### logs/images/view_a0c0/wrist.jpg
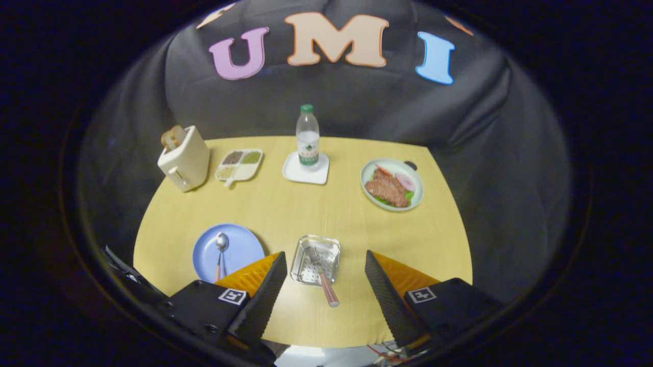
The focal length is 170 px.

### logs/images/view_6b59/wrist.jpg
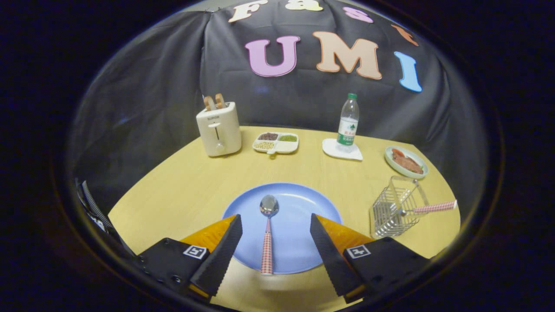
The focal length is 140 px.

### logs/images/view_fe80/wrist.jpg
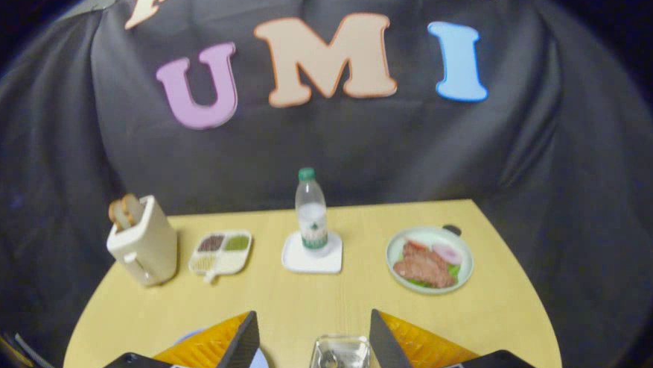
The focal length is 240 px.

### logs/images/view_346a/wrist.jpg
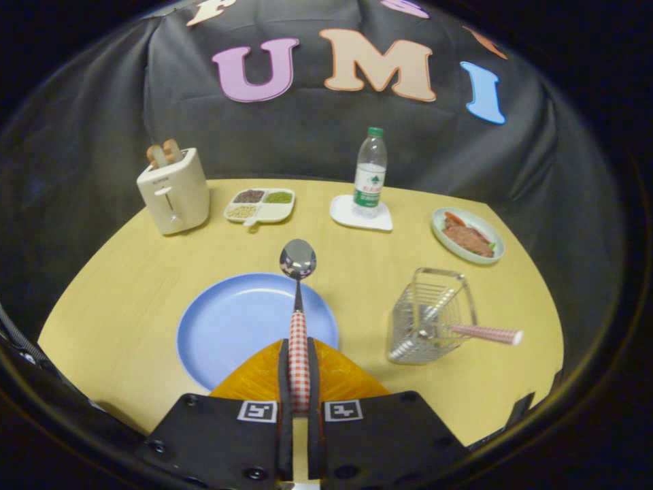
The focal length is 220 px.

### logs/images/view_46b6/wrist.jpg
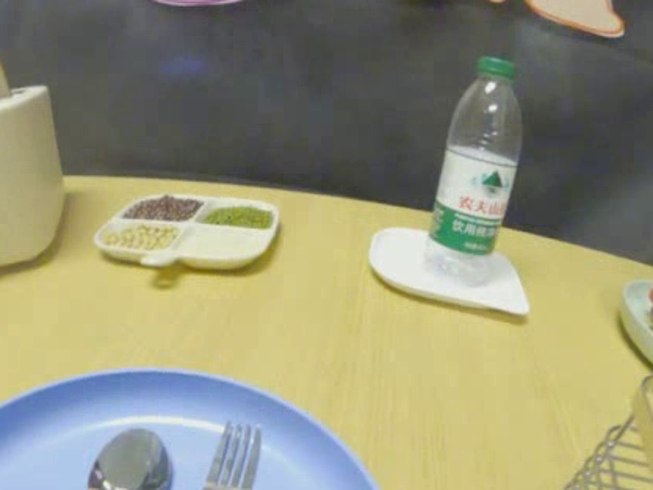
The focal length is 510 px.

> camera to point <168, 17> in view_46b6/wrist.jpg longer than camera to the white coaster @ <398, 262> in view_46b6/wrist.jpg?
Yes
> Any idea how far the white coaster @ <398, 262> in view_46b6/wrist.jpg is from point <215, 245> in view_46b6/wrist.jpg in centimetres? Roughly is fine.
17
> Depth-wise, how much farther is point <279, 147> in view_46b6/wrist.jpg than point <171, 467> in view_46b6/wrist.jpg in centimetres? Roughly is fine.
51
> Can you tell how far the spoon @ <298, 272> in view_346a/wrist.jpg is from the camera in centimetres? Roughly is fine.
21
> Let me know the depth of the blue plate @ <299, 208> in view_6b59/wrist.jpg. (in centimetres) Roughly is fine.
27
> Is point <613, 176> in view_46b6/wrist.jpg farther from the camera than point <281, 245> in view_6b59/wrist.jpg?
Yes
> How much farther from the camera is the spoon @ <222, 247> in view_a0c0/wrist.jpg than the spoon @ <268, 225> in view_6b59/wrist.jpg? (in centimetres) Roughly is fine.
11
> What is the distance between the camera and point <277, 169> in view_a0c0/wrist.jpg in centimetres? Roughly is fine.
53
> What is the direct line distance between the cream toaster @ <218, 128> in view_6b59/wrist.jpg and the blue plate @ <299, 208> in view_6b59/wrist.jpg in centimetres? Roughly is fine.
35
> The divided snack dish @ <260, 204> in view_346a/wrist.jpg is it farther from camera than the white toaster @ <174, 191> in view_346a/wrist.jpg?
Yes
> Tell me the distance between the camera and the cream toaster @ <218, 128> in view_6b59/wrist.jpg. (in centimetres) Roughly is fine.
41
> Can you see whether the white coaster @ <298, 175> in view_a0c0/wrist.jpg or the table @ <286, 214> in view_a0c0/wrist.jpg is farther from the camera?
white coaster
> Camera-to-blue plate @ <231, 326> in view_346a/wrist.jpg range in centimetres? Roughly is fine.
27
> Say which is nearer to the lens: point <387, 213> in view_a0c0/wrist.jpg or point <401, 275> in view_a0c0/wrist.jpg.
point <401, 275> in view_a0c0/wrist.jpg
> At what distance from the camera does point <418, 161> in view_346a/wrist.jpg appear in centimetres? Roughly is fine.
64
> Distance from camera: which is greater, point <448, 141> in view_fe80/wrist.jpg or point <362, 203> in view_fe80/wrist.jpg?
point <362, 203> in view_fe80/wrist.jpg
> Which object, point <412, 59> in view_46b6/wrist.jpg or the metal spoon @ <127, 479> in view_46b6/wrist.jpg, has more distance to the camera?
point <412, 59> in view_46b6/wrist.jpg
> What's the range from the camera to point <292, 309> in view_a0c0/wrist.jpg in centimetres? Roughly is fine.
26
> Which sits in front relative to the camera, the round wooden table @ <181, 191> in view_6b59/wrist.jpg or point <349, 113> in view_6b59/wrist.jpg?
round wooden table @ <181, 191> in view_6b59/wrist.jpg
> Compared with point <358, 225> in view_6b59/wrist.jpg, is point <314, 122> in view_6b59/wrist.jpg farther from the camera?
Yes
